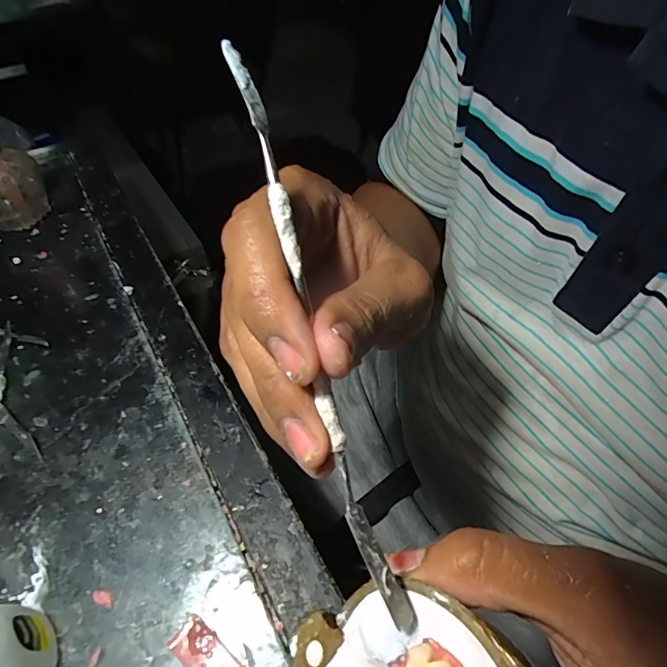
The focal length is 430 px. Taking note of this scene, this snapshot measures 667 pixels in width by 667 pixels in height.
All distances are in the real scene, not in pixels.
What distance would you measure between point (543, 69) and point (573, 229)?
85 millimetres

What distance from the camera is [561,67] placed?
0.218m

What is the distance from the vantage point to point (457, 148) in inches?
12.34

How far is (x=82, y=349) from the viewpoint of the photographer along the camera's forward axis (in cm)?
32.3

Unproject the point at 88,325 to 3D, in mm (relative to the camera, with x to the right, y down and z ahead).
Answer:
(-192, -6, 339)

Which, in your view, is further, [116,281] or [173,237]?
[173,237]

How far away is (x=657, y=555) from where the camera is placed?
26.0 cm

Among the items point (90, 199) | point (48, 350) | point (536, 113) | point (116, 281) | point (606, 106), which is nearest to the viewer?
point (606, 106)

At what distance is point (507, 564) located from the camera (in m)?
0.133

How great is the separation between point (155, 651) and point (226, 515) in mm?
68

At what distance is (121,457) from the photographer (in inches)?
10.70

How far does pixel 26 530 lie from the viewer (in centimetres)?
24.5

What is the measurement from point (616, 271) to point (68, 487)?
327 mm

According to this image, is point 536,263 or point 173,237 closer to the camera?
point 536,263

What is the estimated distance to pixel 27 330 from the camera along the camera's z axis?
332 millimetres

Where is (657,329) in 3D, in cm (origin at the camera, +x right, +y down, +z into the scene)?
(16.1, -0.2, 21.5)

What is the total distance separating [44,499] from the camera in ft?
0.843

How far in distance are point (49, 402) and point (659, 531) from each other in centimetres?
39.9

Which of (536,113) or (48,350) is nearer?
(536,113)

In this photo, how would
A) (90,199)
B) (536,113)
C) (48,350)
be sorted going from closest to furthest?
(536,113), (48,350), (90,199)

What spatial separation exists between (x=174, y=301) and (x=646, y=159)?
0.318 metres

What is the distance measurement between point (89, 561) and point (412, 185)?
0.345 m

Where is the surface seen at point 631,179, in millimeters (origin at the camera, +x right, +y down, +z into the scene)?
(132, -68, 191)
